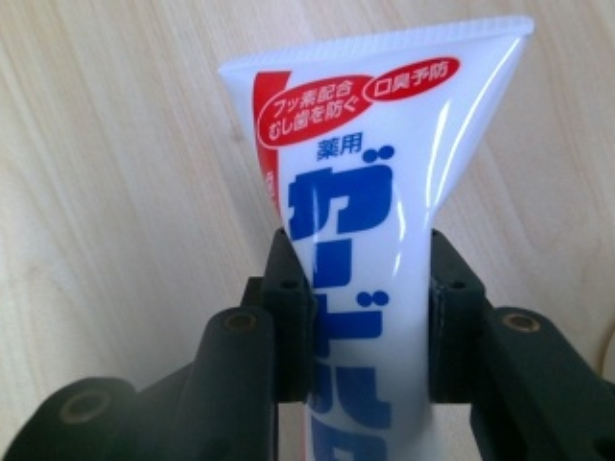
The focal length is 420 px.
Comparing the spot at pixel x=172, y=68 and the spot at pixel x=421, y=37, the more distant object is the spot at pixel x=172, y=68.
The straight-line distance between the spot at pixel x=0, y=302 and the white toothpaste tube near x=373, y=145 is 134 millimeters.
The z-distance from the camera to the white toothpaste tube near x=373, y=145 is 76 millimeters.
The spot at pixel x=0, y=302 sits 138 millimeters from the camera.
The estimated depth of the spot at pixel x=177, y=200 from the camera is 142 millimeters.
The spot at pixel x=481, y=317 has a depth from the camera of 76 millimeters.
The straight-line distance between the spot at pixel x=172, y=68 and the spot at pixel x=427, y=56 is 104 millimeters.
